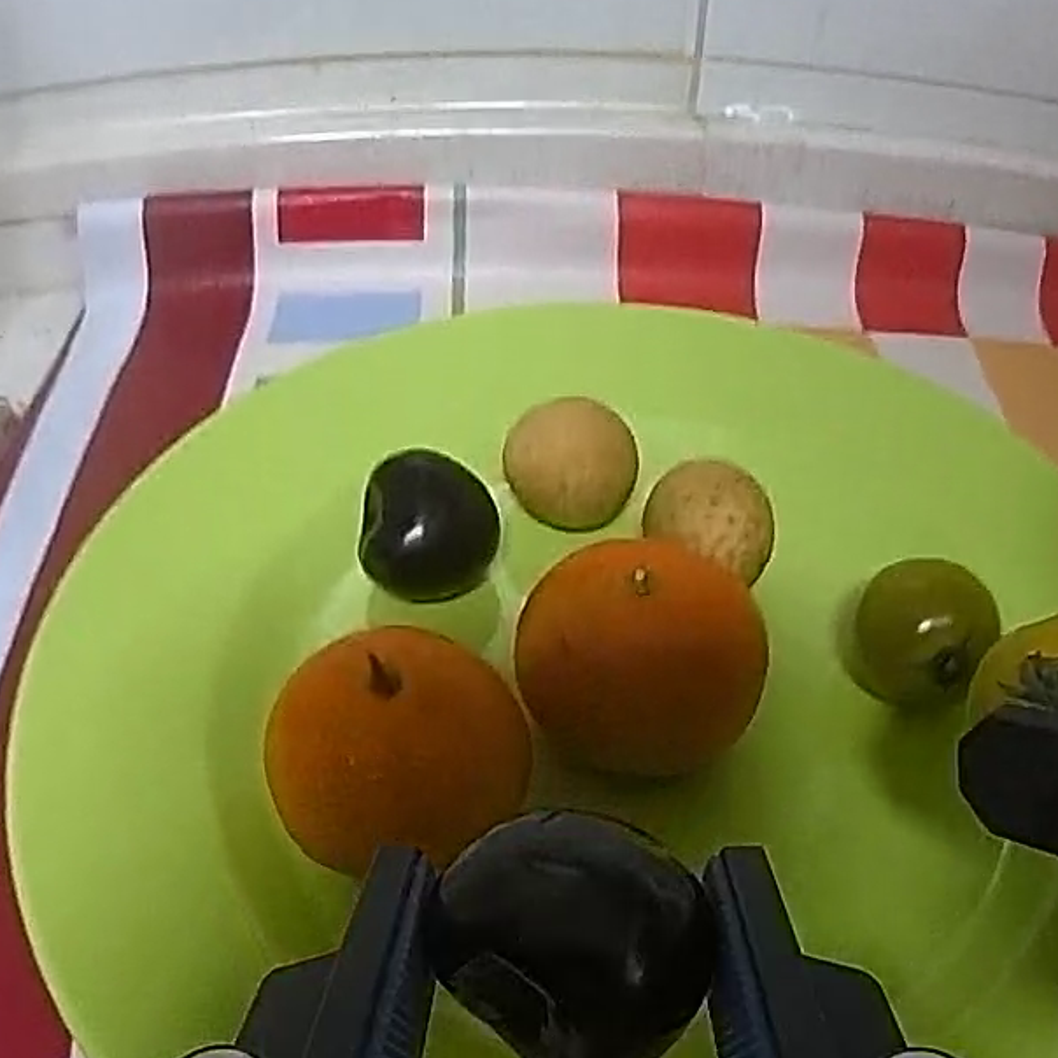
Query: If the camera fired its flash, would the large orange at (x=643, y=641) catch more of that light than the dark fruit at (x=564, y=927)?
Result: no
Query: Would the large orange at (x=643, y=641) need a longer hook than the dark fruit at (x=564, y=927) to pull it in to the camera?
Result: yes
